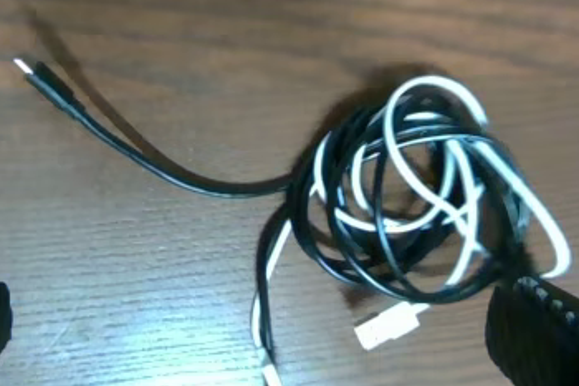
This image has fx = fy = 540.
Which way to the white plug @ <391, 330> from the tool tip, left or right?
right
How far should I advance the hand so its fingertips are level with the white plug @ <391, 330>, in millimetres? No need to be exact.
approximately 99 millimeters
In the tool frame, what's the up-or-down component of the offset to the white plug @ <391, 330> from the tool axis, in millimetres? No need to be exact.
down: 112 millimeters
